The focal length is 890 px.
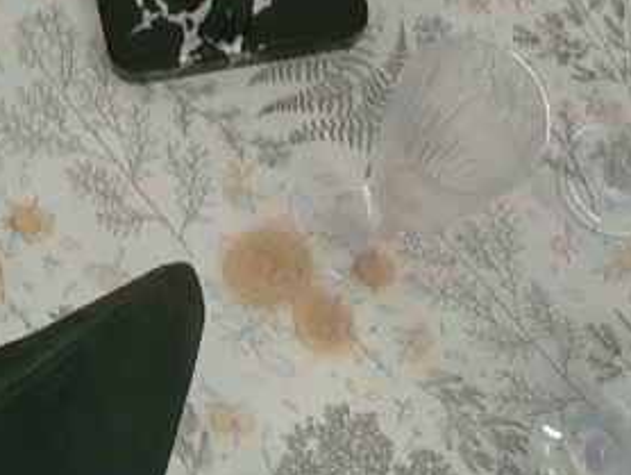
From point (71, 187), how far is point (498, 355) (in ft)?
0.777

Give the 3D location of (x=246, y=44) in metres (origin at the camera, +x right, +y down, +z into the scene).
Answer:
(-0.036, -0.103, 0.478)

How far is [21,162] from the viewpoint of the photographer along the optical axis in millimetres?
473

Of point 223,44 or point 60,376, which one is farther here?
point 223,44

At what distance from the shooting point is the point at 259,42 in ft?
1.574

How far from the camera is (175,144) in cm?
48.3

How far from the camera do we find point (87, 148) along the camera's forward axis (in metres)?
0.478

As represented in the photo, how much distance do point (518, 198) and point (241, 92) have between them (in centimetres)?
16.4

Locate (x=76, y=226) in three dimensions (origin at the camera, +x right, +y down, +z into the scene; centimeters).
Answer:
(-11.7, -0.7, 47.0)

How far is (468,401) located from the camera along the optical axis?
0.470 meters

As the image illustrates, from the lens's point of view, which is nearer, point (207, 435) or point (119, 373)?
point (119, 373)

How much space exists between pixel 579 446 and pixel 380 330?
12.4cm

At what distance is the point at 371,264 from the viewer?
0.480m

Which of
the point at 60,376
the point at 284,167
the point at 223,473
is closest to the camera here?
the point at 60,376

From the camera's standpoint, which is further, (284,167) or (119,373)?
(284,167)

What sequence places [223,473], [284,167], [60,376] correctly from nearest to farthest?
1. [60,376]
2. [223,473]
3. [284,167]

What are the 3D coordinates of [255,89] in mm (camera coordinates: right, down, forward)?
(-32, -81, 494)

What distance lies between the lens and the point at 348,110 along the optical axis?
0.496 meters

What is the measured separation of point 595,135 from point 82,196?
0.285 metres

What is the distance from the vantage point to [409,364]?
1.547 ft

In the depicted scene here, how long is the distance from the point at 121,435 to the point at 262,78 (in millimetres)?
390

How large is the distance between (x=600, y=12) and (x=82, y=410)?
490mm

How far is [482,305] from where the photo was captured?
0.482m
